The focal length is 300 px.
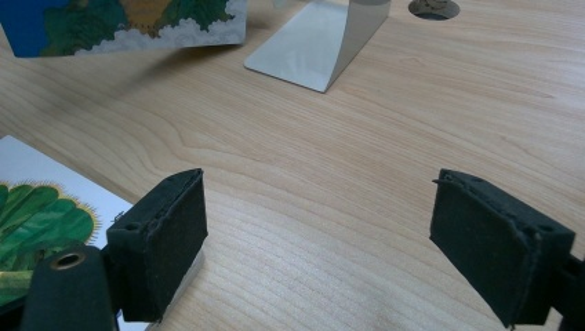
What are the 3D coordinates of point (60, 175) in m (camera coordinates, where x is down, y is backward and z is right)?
(0.007, -0.187, -0.146)

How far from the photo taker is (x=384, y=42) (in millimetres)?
273

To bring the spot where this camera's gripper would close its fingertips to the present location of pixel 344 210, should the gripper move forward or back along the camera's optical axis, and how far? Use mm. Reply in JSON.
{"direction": "forward", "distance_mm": 62}

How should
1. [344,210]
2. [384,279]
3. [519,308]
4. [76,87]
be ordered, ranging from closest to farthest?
[519,308], [384,279], [344,210], [76,87]

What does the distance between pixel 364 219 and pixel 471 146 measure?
0.09 metres

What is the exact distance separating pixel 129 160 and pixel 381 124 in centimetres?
18.0

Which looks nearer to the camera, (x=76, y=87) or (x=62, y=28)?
(x=62, y=28)

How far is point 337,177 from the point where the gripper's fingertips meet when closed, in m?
0.08

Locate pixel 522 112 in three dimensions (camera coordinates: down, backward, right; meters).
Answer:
(-0.037, -0.209, 0.162)

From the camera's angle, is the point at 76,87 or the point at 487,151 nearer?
the point at 487,151

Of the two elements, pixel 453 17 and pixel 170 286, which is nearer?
pixel 170 286

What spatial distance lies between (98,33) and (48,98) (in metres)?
0.09

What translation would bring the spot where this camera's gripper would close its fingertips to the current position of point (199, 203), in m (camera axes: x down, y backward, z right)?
(0.005, 0.023, -0.036)

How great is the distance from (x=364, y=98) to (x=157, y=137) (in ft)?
0.52

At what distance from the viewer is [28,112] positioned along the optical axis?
0.25 m

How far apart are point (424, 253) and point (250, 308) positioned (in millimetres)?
93

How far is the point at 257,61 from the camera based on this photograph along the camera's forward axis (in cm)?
26.7

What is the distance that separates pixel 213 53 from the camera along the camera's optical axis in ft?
0.93

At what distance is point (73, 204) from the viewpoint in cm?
17.4

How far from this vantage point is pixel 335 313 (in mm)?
141

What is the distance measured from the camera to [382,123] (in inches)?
8.36

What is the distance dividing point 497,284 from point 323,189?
0.386 ft

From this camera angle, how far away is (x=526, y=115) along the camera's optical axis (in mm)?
207

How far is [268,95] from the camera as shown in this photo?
0.24 meters

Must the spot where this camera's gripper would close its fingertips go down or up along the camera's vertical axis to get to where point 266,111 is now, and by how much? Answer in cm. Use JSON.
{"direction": "up", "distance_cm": 4.8}

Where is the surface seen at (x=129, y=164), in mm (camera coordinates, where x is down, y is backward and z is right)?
(0, -208, -113)

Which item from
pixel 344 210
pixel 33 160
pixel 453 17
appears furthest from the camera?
pixel 453 17
